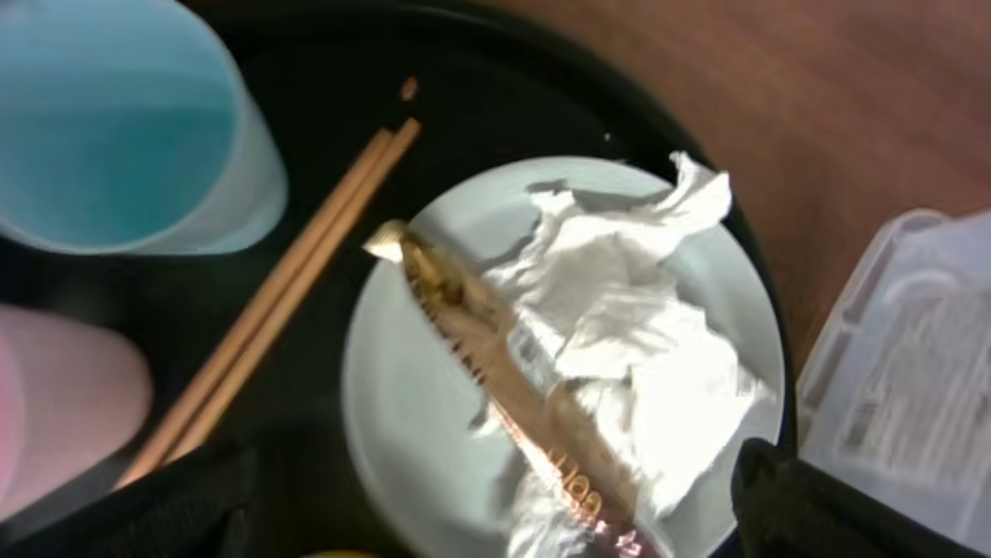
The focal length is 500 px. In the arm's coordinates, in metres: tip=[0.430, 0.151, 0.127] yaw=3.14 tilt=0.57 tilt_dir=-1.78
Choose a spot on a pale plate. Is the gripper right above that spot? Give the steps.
Pale plate: at (394, 419)
Where the gripper would land: (453, 395)
Offset right in the image: about -0.025 m
Offset up in the image: about -0.010 m
Image right, in the arm's axes = (cos(yaw), sin(yaw)) = (cos(3.14), sin(3.14)) = (-1.000, 0.002)
Image up, in the arm's axes = (-sin(yaw), cos(yaw)) = (-0.002, -1.000)
Move = offset right * image right + offset up * image up = -0.025 * (-1.000, 0.002) + (-0.010) * (-0.002, -1.000) = (0.025, 0.010) m
Goal = tip + move = (0.430, 0.151) + (0.025, 0.010) = (0.455, 0.161) m
Distance to move = sqrt(0.025^2 + 0.010^2) = 0.027 m
Lined up (within 0.02 m)? 0.027 >= 0.02, so no
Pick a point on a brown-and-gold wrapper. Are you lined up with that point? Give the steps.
Brown-and-gold wrapper: at (504, 394)
Where the gripper would land: (453, 395)
Offset right in the image: about 0.018 m
Offset up in the image: about 0.003 m
Image right, in the arm's axes = (cos(yaw), sin(yaw)) = (cos(3.14), sin(3.14)) = (-1.000, 0.002)
Image up, in the arm's axes = (-sin(yaw), cos(yaw)) = (-0.002, -1.000)
Move = offset right * image right + offset up * image up = 0.018 * (-1.000, 0.002) + 0.003 * (-0.002, -1.000) = (-0.018, -0.003) m
Goal = tip + move = (0.430, 0.151) + (-0.018, -0.003) = (0.412, 0.148) m
Distance to move = sqrt((-0.018)^2 + (-0.003)^2) = 0.018 m
Lined up (within 0.02 m)? 0.018 < 0.02, so yes
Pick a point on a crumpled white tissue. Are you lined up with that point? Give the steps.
Crumpled white tissue: at (643, 335)
Where the gripper would land: (453, 395)
Offset right in the image: about 0.067 m
Offset up in the image: about 0.025 m
Image right, in the arm's axes = (cos(yaw), sin(yaw)) = (cos(3.14), sin(3.14)) = (-1.000, 0.002)
Image up, in the arm's axes = (-sin(yaw), cos(yaw)) = (-0.002, -1.000)
Move = offset right * image right + offset up * image up = 0.067 * (-1.000, 0.002) + 0.025 * (-0.002, -1.000) = (-0.067, -0.025) m
Goal = tip + move = (0.430, 0.151) + (-0.067, -0.025) = (0.363, 0.126) m
Distance to move = sqrt((-0.067)^2 + (-0.025)^2) = 0.072 m
Lined up (within 0.02 m)? 0.072 >= 0.02, so no
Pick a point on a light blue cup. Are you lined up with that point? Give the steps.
Light blue cup: at (107, 126)
Where the gripper would land: (453, 395)
Offset right in the image: about -0.122 m
Offset up in the image: about 0.095 m
Image right, in the arm's axes = (cos(yaw), sin(yaw)) = (cos(3.14), sin(3.14)) = (-1.000, 0.002)
Image up, in the arm's axes = (-sin(yaw), cos(yaw)) = (-0.002, -1.000)
Move = offset right * image right + offset up * image up = -0.122 * (-1.000, 0.002) + 0.095 * (-0.002, -1.000) = (0.122, -0.095) m
Goal = tip + move = (0.430, 0.151) + (0.122, -0.095) = (0.552, 0.056) m
Distance to move = sqrt(0.122^2 + (-0.095)^2) = 0.155 m
Lined up (within 0.02 m)? 0.155 >= 0.02, so no
